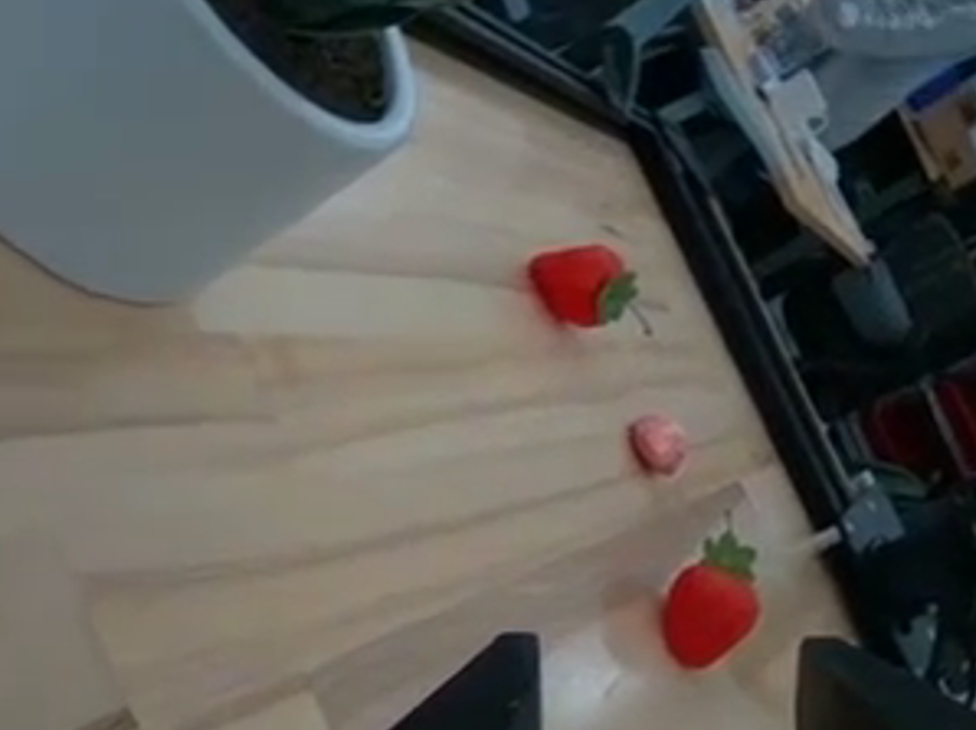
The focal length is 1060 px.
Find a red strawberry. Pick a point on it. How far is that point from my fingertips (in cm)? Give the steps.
Where the fingertips would meet: at (672, 696), depth ≈ 11.0 cm
Red strawberry: at (715, 610), depth ≈ 44.8 cm
Ahead = object depth − fingertip depth = 44.8 − 11.0 = 33.8 cm
Right of the fingertips ≈ 4.9 cm
Down from the fingertips ≈ 2.3 cm
Total distance = √(ahead² + right² + down²) = √(33.8² + 4.9² + 2.3²) = 34.2 cm
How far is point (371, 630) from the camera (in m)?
0.29
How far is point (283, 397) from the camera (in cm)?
29.8
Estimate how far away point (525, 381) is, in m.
0.44
